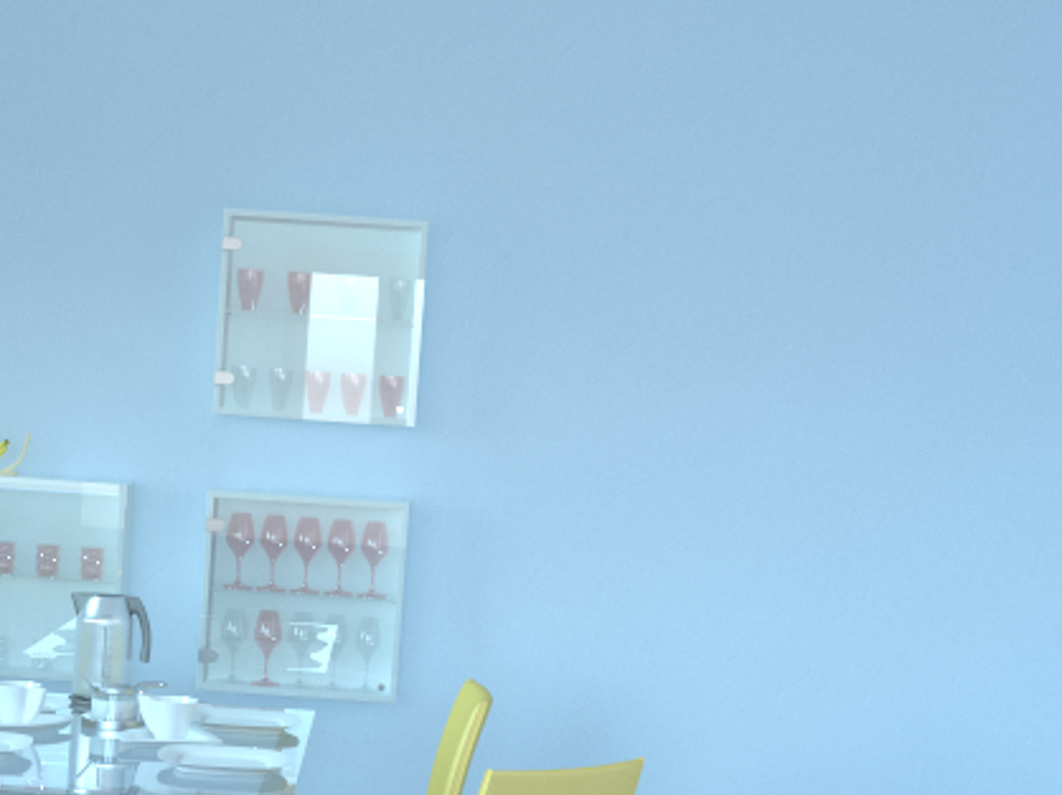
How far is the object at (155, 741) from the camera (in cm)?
413.6
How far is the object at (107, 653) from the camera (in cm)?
461.5
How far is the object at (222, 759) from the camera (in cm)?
391.2
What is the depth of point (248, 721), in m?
4.397
